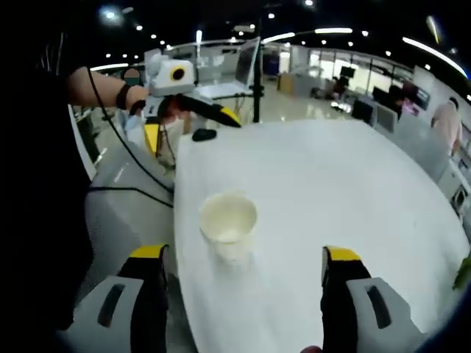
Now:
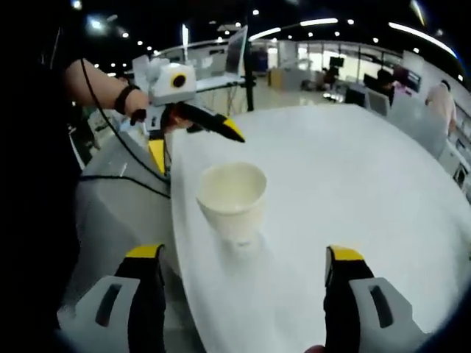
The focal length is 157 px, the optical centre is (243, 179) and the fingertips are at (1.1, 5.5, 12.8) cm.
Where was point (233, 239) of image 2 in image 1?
[225, 255]
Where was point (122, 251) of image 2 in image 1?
[127, 252]
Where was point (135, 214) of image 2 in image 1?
[141, 222]
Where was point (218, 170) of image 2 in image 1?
[217, 200]
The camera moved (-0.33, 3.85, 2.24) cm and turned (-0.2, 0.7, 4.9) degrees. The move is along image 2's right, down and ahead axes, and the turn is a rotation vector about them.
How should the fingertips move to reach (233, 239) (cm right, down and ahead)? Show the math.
Same point in image 1: (225, 255)
Lens distortion: too large to triangulate
Estimated depth ≈ 16.5 cm
Right of the camera ≈ -1.1 cm
Down from the camera ≈ 6.7 cm
Offset = (right, down, depth) - fingertips = (-1.1, 6.7, 16.5) - (1.1, 5.5, 12.8) = (-2.2, 1.2, 3.7) cm
Between the fingers? no
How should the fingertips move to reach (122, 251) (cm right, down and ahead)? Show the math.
Same point in image 1: (127, 252)
Lens distortion: too large to triangulate
Estimated depth ≈ 15.7 cm
Right of the camera ≈ -17.6 cm
Down from the camera ≈ 10.5 cm
Offset = (right, down, depth) - fingertips = (-17.6, 10.5, 15.7) - (1.1, 5.5, 12.8) = (-18.7, 5.0, 2.9) cm
Between the fingers? no
